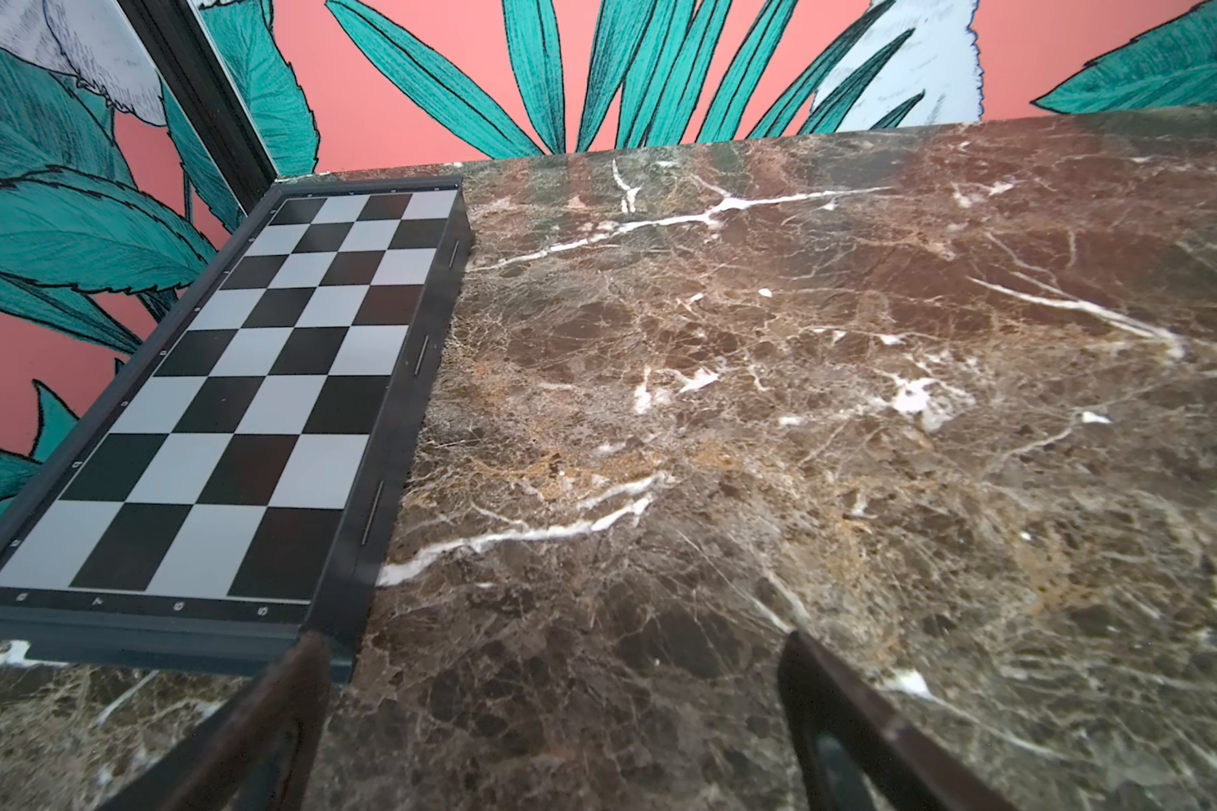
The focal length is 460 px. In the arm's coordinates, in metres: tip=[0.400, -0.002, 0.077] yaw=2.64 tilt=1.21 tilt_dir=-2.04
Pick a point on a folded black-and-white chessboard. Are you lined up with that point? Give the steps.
Folded black-and-white chessboard: pixel (226, 424)
Where the gripper would land if lowered vertically: (569, 715)
Error right in the picture ≈ -0.128 m
Error up in the picture ≈ 0.086 m
Picture right, in the arm's axes = (cos(yaw), sin(yaw)) = (cos(2.64), sin(2.64)) = (-0.877, 0.481)
Picture up, in the arm's axes = (-sin(yaw), cos(yaw)) = (-0.481, -0.877)
Move = error right × picture right + error up × picture up = -0.128 × (-0.877, 0.481) + 0.086 × (-0.481, -0.877) = (0.071, -0.137) m
Goal = tip + move = (0.400, -0.002) + (0.071, -0.137) = (0.471, -0.139) m
Length of the move = √(0.071² + (-0.137)²) = 0.154 m
Lined up (within 0.02 m)? 0.154 ≥ 0.02, so no
